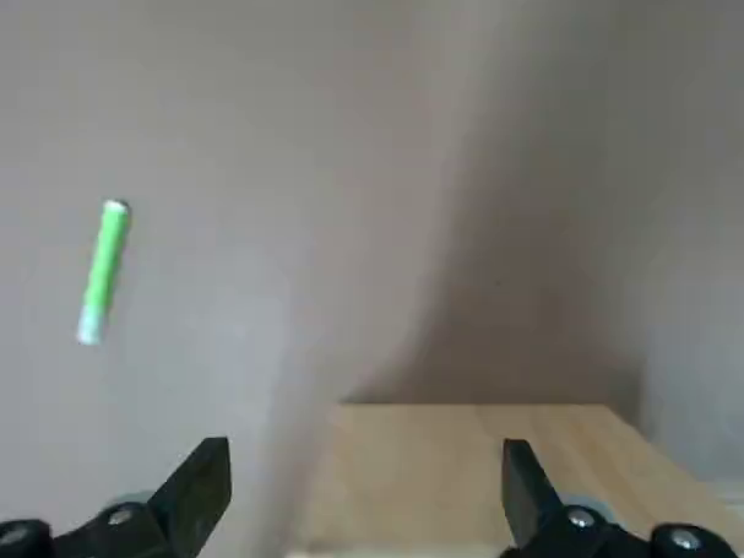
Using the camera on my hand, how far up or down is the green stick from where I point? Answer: Up by 3.5 centimeters.
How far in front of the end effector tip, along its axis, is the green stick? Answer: Roughly 25.8 centimeters.
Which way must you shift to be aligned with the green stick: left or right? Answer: Left.
